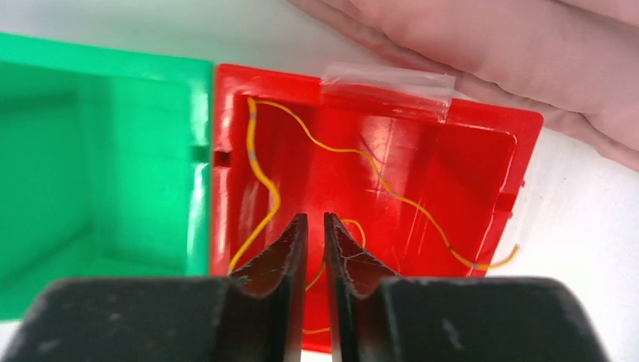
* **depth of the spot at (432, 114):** 12 centimeters
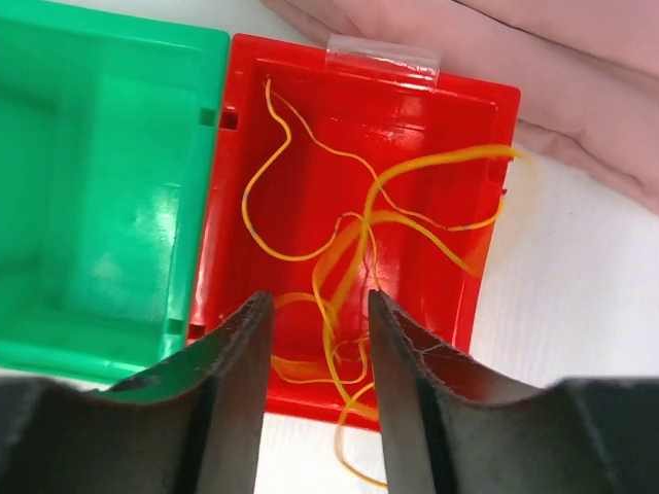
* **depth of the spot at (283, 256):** 26 centimeters
